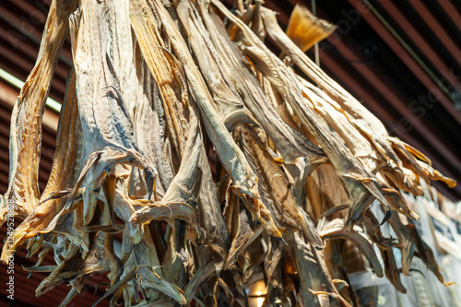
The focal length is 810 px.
**Question:** The yellow dried fish piece at (307, 28) — how wide is it in reality?
**Answer:** 7 cm

